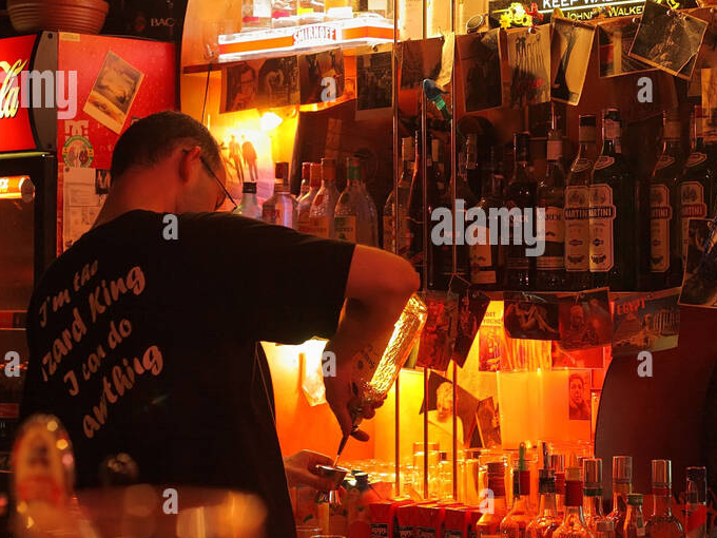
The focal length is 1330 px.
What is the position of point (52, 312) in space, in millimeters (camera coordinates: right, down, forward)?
(-599, 86, 2682)

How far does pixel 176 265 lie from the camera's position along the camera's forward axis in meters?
2.51

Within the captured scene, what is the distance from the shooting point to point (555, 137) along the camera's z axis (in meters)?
3.18

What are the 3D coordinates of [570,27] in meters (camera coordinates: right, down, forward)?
(0.49, -0.55, 3.02)

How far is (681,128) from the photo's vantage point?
9.96ft

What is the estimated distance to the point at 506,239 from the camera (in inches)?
127

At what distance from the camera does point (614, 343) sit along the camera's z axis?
9.72 ft

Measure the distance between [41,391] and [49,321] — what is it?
0.46 feet

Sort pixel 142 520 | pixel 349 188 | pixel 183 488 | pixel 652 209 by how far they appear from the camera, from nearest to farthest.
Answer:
pixel 142 520, pixel 183 488, pixel 652 209, pixel 349 188

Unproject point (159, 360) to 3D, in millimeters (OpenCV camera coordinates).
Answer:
(-368, 170, 2522)

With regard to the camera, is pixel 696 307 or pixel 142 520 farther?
pixel 696 307

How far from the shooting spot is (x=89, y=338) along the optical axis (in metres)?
2.60

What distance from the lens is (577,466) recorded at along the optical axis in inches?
117

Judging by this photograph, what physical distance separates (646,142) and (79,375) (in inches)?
56.4

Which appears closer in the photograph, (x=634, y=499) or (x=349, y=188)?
(x=634, y=499)

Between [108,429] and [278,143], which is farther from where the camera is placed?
[278,143]

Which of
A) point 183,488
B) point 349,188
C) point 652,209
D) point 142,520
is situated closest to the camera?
point 142,520

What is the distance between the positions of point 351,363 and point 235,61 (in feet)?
4.47

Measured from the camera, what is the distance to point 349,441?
3909 millimetres

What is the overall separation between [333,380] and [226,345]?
0.36 m

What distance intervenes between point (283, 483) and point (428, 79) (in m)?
1.14

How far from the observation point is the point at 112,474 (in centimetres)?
145

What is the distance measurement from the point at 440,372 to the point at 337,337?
2.90ft
